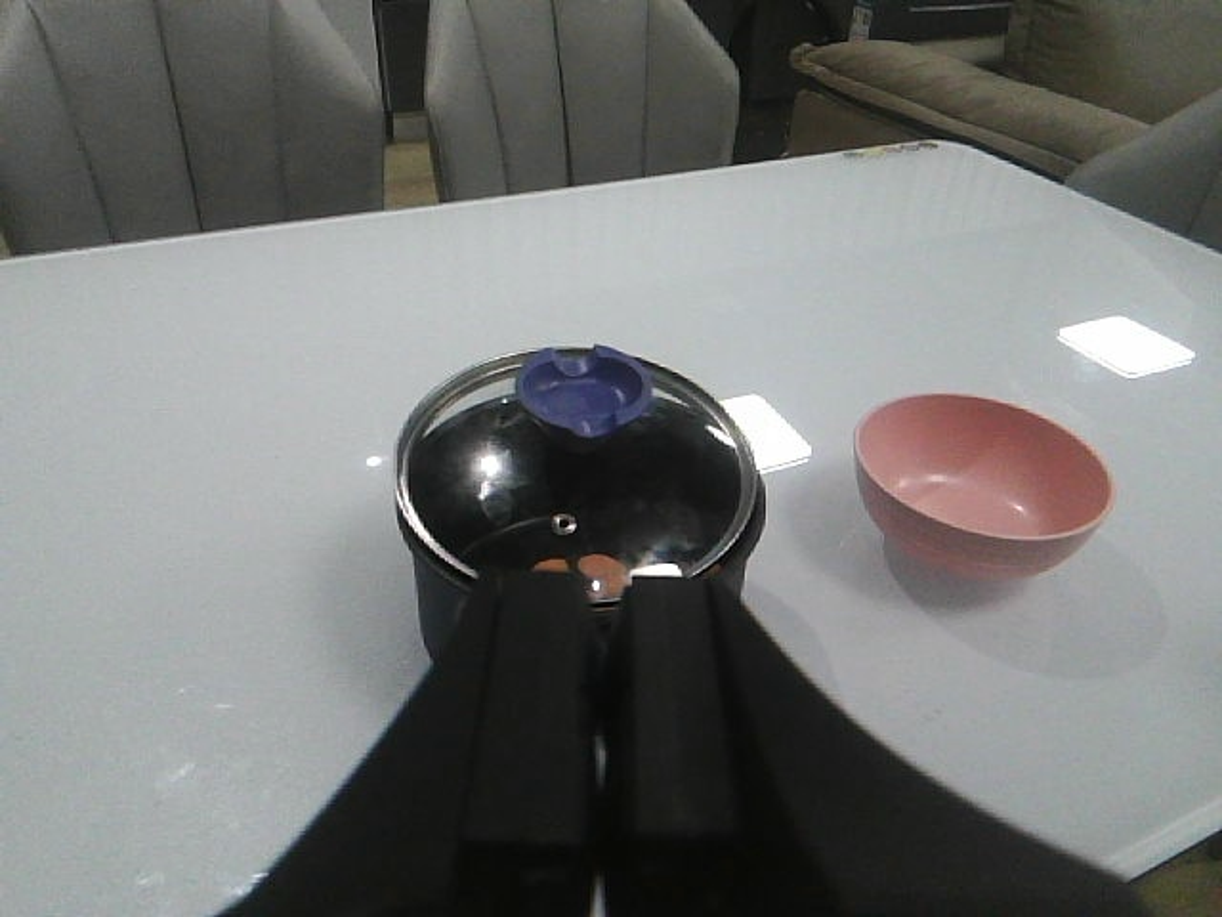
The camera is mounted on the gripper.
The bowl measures 13.3 centimetres across.
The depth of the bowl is 55.5 centimetres.
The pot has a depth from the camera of 40.8 centimetres.
